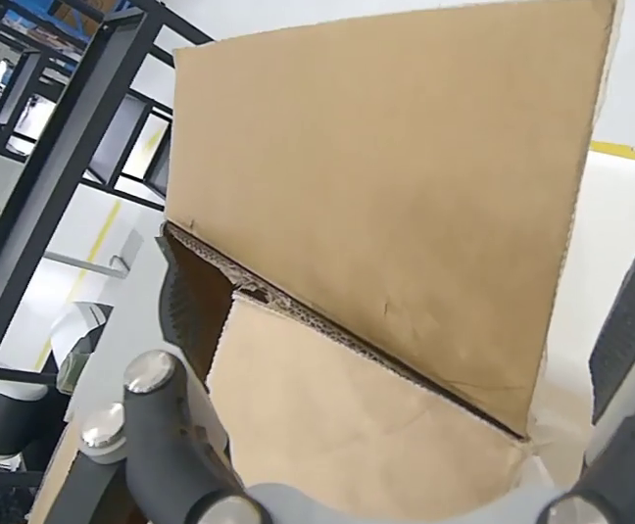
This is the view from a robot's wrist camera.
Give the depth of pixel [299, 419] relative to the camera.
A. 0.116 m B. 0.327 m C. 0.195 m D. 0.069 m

C.

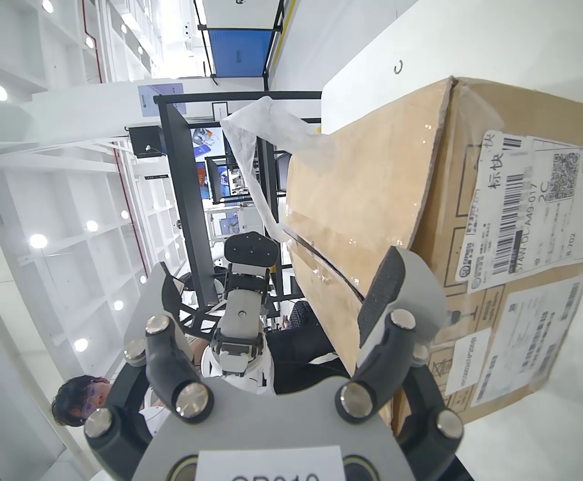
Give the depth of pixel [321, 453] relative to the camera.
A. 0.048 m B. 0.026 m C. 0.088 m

A.

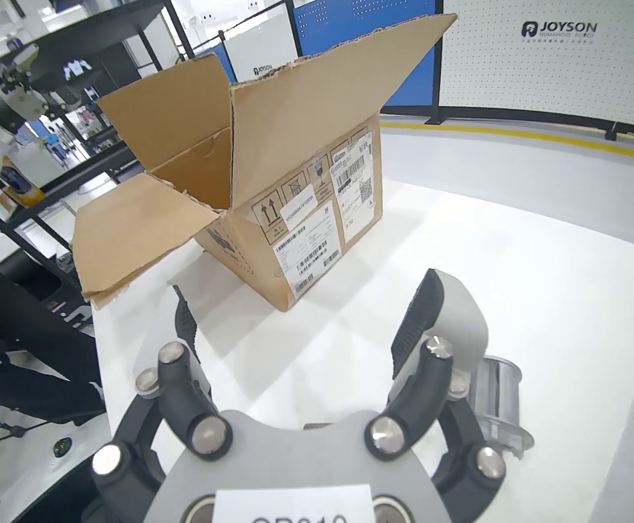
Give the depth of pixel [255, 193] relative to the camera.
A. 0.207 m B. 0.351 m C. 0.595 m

A.

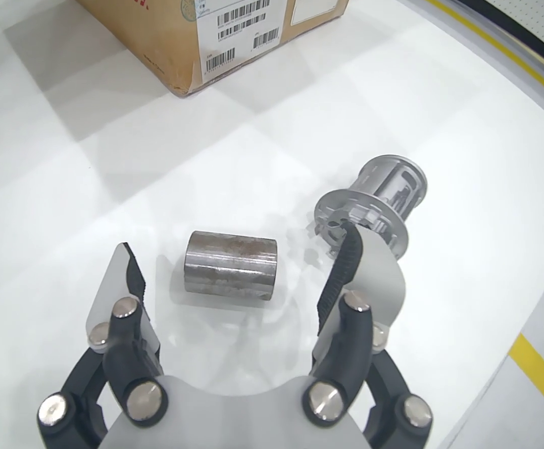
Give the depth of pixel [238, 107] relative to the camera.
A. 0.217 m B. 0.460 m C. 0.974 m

A.

